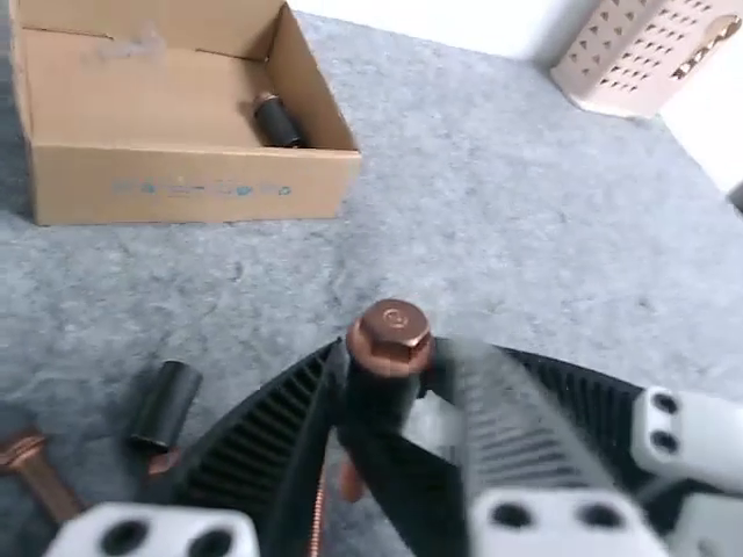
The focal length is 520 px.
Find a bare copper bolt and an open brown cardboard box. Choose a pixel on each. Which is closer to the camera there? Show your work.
Bare copper bolt: at (28, 463), depth ≈ 17.7 cm
Open brown cardboard box: at (174, 193), depth ≈ 24.7 cm
Depths: 17.7 < 24.7
Answer: bare copper bolt
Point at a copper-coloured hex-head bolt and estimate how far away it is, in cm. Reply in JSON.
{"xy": [391, 334], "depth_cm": 11.1}
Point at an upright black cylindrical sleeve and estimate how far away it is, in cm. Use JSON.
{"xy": [374, 402], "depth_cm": 11.6}
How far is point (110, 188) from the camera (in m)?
0.232
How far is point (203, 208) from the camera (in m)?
0.263
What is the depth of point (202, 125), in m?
0.312
